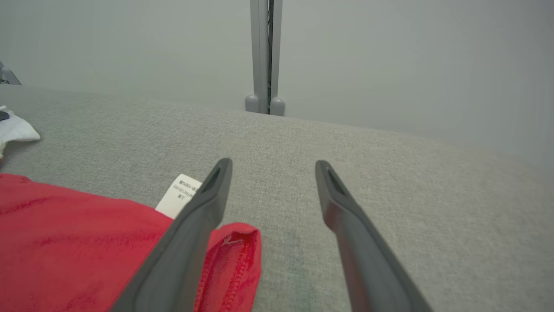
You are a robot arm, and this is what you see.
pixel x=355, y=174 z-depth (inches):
8.0
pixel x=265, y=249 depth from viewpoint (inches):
5.6
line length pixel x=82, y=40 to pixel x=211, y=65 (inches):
15.5
